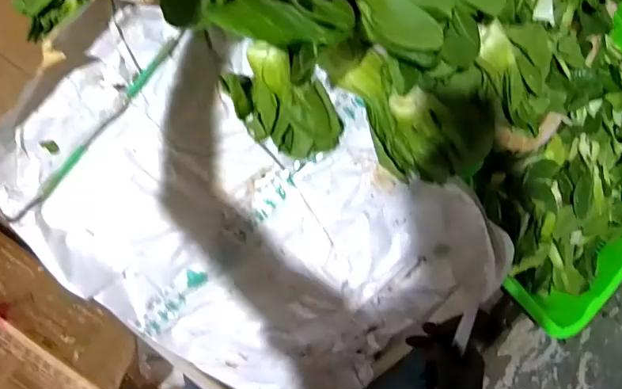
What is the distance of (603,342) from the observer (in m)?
0.896

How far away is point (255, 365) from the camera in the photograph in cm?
72.3

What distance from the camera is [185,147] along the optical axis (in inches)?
25.35

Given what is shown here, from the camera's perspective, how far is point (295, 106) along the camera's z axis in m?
0.594

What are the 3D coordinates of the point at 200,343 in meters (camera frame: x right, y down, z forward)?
(-0.163, 0.234, 0.720)

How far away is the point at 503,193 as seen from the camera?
886 millimetres

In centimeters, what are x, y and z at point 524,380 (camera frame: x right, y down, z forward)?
(53.3, 44.6, 103.7)

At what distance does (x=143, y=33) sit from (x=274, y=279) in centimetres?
39.4

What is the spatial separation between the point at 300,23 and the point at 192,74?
0.230 meters

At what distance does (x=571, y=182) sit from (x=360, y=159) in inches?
19.92

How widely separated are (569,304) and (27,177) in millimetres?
1044

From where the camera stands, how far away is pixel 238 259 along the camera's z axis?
0.698 metres

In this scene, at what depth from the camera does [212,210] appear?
2.235 ft

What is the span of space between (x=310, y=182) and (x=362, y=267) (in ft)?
0.472

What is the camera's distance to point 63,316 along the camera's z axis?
1138mm

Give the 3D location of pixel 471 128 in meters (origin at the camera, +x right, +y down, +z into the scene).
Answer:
(0.222, -0.085, 0.639)

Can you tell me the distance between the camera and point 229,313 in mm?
710
